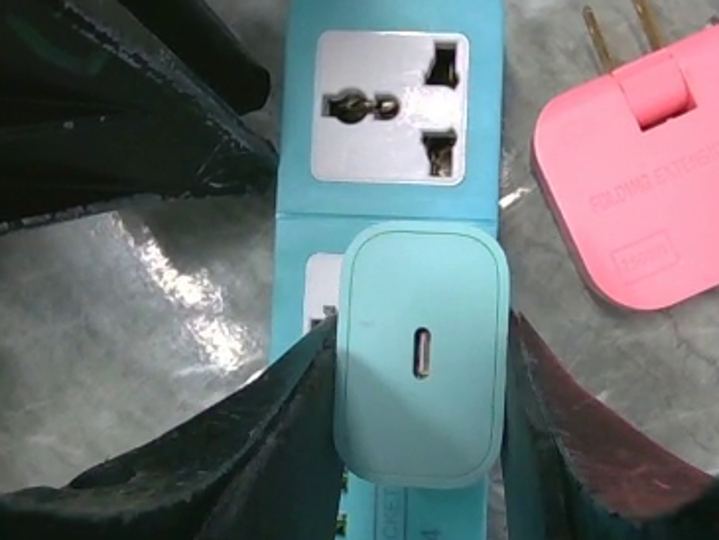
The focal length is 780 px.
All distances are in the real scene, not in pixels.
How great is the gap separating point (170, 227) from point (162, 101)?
0.223ft

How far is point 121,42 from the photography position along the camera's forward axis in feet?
0.43

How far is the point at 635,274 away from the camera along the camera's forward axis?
0.17m

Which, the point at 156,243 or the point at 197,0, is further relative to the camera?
the point at 156,243

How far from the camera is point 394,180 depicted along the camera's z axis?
16.8cm

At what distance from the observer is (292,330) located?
17.2 cm

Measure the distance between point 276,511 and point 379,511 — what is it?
0.08 metres

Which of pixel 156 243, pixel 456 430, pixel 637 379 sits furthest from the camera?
pixel 156 243

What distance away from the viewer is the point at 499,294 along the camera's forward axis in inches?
4.84

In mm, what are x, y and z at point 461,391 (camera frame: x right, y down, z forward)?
(16, 19, 124)

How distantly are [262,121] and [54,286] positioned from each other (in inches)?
2.76

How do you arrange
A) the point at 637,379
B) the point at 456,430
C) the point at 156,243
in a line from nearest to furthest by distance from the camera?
1. the point at 456,430
2. the point at 637,379
3. the point at 156,243

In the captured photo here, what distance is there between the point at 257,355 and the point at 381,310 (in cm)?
8.5

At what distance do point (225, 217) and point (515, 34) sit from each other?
0.09m

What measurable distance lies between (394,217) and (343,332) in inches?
1.87

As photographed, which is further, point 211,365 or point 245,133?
point 211,365

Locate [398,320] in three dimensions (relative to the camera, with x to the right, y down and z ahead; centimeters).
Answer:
(0.7, 0.8, 12.5)

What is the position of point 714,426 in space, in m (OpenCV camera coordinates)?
(0.088, 0.039, 0.185)

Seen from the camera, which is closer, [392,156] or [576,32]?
[392,156]

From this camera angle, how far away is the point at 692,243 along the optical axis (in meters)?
0.17

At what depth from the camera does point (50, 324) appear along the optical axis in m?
0.21

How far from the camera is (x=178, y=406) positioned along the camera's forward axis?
0.681ft

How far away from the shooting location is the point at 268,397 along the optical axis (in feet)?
0.34
